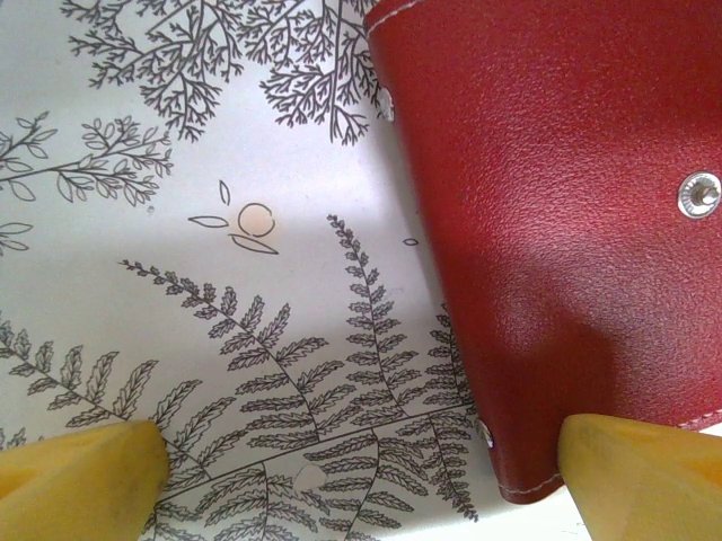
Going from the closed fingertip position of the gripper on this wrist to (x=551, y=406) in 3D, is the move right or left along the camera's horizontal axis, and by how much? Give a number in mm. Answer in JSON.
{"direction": "right", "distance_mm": 37}

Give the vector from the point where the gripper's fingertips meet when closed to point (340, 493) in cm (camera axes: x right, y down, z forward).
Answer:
(-0.7, 1.6, 0.5)

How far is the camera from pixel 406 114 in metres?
0.08

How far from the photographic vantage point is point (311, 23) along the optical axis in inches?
3.60

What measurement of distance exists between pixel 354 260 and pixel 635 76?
6.4 cm

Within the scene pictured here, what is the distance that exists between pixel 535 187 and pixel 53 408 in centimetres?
10.6

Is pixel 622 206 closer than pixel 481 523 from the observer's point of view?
Yes

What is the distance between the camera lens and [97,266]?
8.9 cm

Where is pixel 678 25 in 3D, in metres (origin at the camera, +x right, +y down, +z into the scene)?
(0.057, -0.045, 0.079)

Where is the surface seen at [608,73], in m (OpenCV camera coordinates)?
(0.044, -0.036, 0.079)

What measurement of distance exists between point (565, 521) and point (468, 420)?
0.121 ft

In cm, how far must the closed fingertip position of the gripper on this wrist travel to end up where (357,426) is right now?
0.6

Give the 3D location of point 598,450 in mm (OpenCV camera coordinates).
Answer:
(45, 34, 84)

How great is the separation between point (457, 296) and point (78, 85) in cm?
8.6

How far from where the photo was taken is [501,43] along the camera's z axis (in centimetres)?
7.8

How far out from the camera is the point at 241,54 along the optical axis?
9.0cm

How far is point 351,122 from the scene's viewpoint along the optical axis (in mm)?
94

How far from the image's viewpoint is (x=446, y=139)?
8.0 centimetres

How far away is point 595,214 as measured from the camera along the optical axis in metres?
0.08

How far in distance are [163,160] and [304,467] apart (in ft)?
0.24

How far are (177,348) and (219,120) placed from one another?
1.91 inches

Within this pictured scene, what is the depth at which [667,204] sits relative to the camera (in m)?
0.08

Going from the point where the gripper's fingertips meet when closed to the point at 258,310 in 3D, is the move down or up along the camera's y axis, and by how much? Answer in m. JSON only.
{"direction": "up", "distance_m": 0.026}
